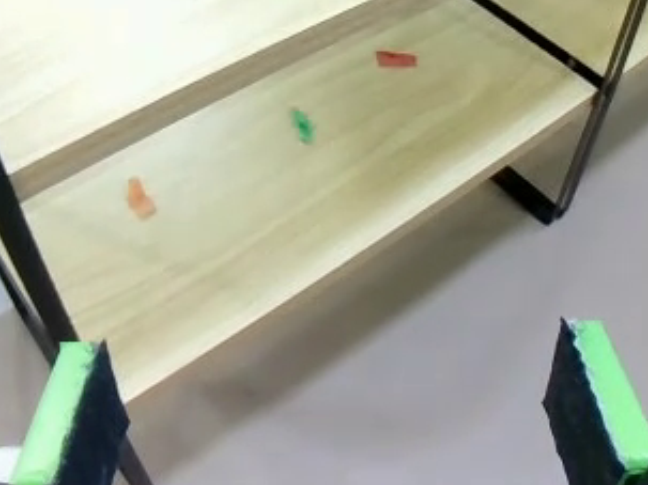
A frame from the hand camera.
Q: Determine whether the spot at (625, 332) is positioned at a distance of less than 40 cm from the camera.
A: no
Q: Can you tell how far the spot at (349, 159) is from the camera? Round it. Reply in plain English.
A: The distance from the camera to the spot at (349, 159) is 48 cm.
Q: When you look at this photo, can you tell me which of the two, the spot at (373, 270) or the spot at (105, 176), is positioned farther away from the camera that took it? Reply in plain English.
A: From the camera's viewpoint, the farther of the spot at (373, 270) and the spot at (105, 176) is the spot at (373, 270).
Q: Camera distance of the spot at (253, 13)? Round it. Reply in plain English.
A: Measured from the camera, the spot at (253, 13) is 28 cm away.
